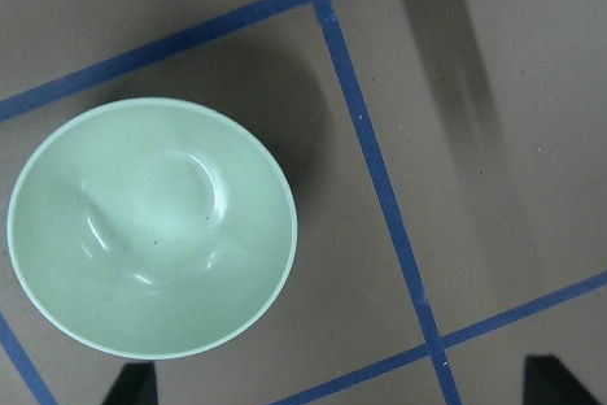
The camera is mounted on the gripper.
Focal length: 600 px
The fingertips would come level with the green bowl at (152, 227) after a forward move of 18 cm.
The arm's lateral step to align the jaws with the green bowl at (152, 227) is 9 cm left.
